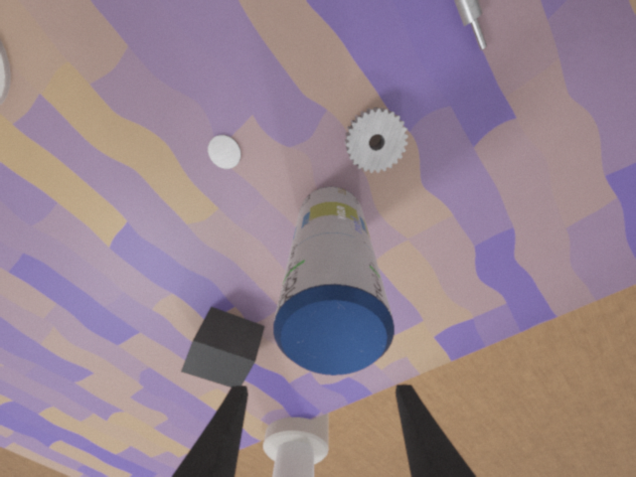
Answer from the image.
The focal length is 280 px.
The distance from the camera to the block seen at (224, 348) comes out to 257 millimetres.
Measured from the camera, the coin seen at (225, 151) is 212 millimetres away.
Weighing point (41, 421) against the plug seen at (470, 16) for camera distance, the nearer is the plug seen at (470, 16).
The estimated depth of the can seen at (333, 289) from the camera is 109 millimetres.
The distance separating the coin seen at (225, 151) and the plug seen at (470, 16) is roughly 179 millimetres.
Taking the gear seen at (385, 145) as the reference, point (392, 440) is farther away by 1879 millimetres.
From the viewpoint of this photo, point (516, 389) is 1746 millimetres away.
